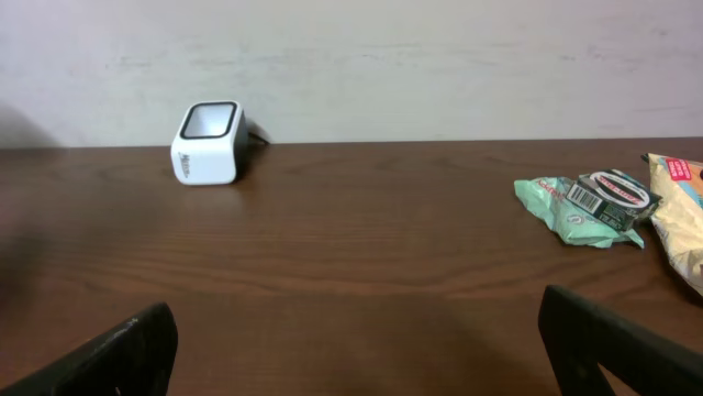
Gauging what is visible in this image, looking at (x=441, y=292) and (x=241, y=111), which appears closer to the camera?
(x=441, y=292)

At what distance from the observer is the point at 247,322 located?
302 millimetres

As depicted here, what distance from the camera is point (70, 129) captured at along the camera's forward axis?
0.63 meters

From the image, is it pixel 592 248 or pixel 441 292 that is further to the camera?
pixel 592 248

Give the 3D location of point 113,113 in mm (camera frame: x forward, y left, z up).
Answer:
(612, 407, 143)

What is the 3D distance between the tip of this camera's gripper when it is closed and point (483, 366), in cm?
21.0

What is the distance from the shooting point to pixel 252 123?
60.6cm

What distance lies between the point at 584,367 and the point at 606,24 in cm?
59.3

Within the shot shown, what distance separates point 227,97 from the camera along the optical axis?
0.58 metres

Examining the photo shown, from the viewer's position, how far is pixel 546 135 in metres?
0.59

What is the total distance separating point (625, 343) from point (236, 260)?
352mm

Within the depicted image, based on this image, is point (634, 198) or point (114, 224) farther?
point (114, 224)

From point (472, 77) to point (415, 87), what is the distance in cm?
8.7

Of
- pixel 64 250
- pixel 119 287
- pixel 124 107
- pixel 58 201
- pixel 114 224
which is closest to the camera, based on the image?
pixel 119 287

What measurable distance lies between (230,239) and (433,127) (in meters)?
0.37

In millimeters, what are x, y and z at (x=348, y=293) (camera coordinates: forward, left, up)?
(326, 0, -88)

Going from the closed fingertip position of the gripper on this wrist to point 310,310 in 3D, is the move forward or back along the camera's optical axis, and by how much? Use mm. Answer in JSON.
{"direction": "forward", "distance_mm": 216}

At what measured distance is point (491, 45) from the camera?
0.52m

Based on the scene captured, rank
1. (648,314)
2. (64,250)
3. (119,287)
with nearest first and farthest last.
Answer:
(648,314) < (119,287) < (64,250)

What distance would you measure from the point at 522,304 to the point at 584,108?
1.354 feet

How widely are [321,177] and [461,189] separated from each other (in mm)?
195

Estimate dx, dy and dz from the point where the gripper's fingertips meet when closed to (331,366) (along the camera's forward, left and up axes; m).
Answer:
(0.170, 0.013, -0.092)

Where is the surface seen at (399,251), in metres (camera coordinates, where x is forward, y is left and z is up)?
(0.373, -0.053, -0.057)

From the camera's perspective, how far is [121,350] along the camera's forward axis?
7.1cm

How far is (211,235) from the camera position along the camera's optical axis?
1.343 ft

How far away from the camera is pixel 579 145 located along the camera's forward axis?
570 millimetres

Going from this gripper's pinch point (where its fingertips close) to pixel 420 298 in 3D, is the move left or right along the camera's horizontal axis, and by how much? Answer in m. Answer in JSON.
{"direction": "right", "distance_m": 0.064}
